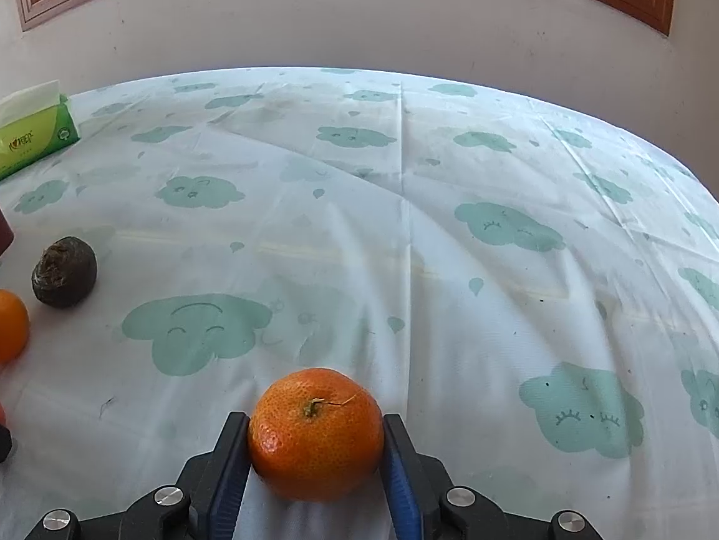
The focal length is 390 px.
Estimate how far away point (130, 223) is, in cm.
22.1
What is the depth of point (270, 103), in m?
0.359
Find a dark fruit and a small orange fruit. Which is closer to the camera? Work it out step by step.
Dark fruit: at (62, 276), depth: about 16.4 cm
Small orange fruit: at (315, 429), depth: about 9.8 cm
Depths: 9.8 < 16.4
Closer: small orange fruit
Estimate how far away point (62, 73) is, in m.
0.710
